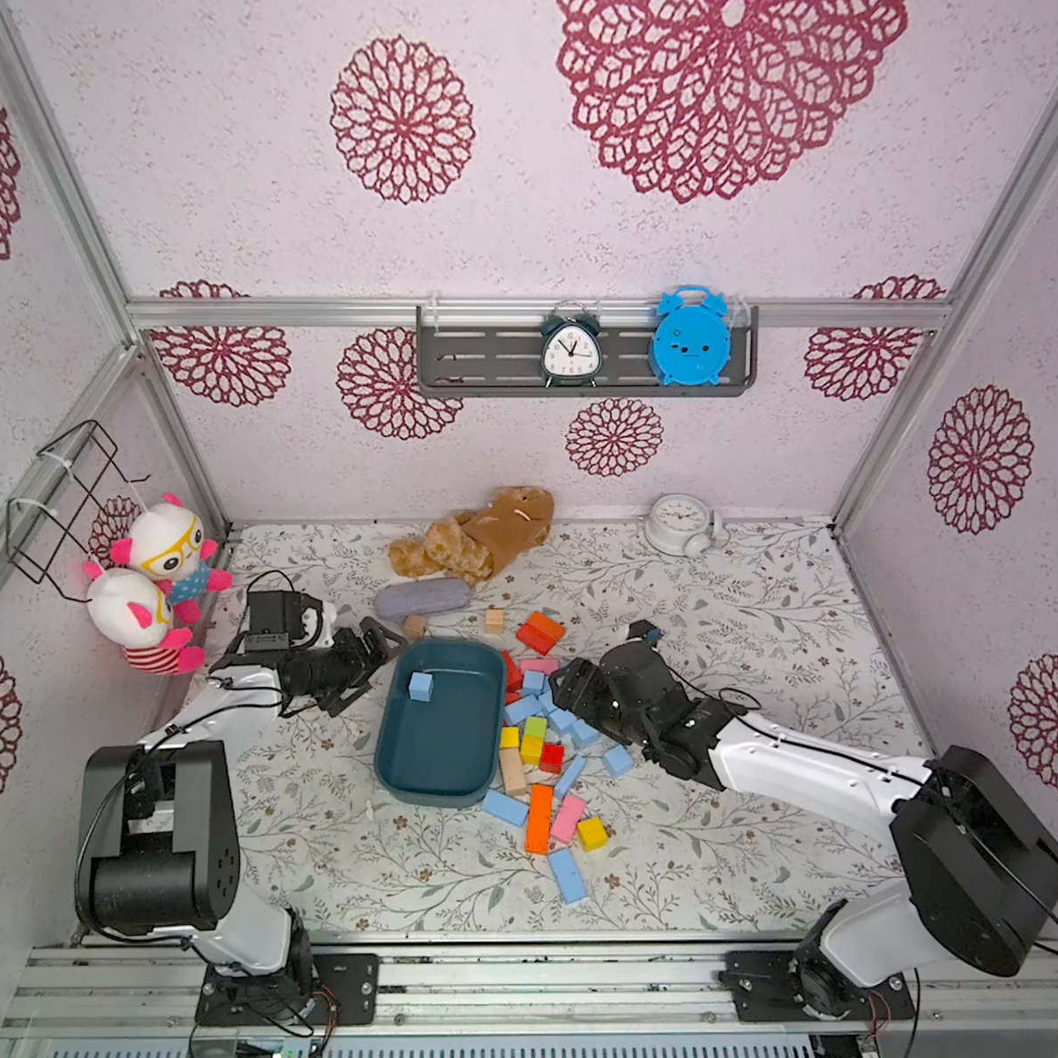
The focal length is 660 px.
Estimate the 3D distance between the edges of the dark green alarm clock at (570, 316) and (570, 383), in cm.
9.1
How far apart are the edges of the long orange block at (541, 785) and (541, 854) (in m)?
0.09
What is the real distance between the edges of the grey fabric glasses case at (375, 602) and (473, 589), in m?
0.17
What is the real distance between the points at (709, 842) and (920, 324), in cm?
80.4
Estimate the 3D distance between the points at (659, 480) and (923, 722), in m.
0.59
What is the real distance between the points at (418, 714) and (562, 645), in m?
0.26
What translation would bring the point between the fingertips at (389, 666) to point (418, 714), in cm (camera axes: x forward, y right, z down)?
6.1, 3.3, 8.0
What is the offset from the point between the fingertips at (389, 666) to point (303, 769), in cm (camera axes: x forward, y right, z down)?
0.9, -12.3, 14.8
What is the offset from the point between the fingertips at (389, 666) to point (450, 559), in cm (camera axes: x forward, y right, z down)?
9.7, 7.9, -15.4
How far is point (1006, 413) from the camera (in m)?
0.88
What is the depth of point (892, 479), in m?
1.14
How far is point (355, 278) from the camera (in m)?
0.93
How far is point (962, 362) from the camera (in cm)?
97.3
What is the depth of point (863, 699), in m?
1.00
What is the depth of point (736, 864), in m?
0.85
